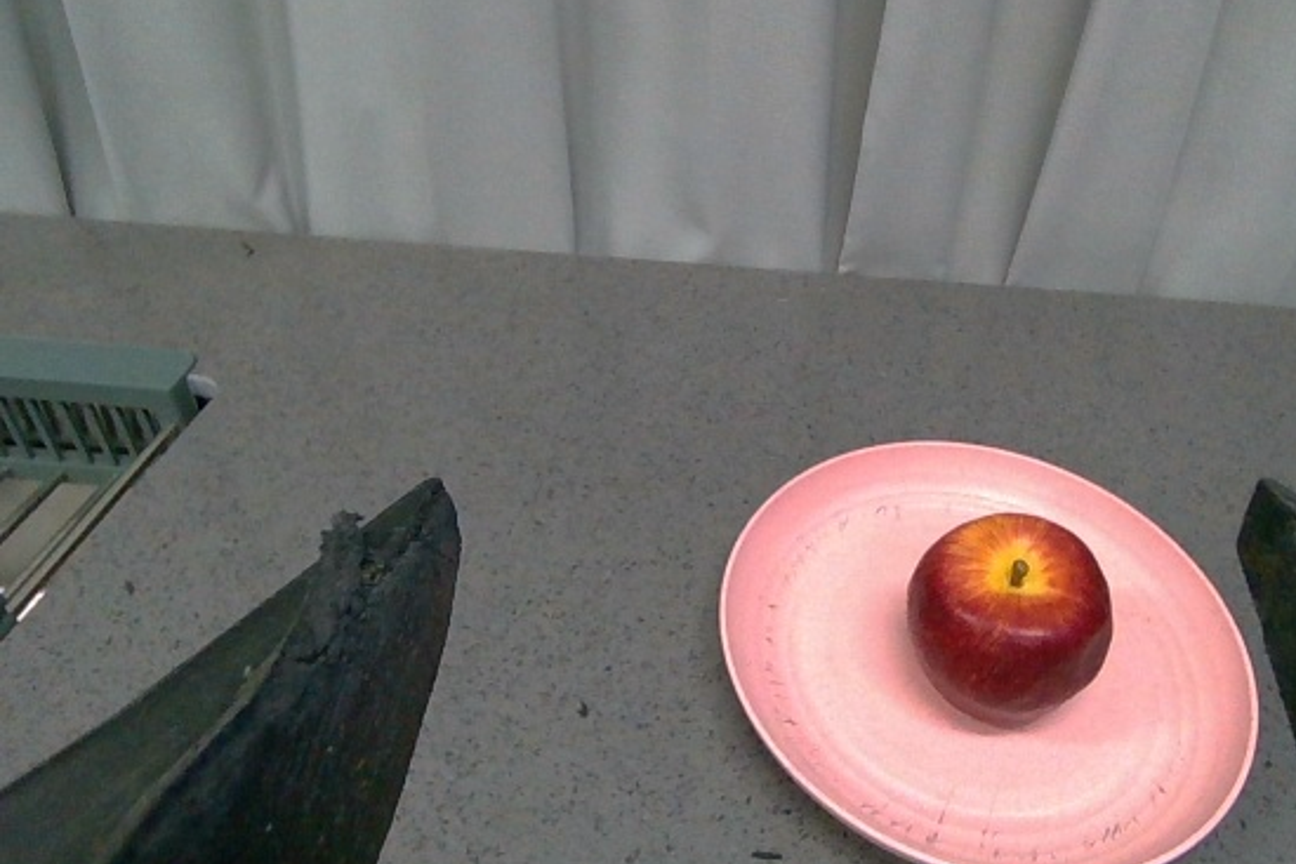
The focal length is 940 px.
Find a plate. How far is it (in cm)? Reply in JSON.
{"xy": [1087, 796], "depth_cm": 36.4}
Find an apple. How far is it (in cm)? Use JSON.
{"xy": [1007, 594], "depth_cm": 36.1}
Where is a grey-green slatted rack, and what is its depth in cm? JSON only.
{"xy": [90, 413], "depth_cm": 57.8}
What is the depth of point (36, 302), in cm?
63.8
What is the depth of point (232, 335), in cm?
61.5
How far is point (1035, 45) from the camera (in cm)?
62.0
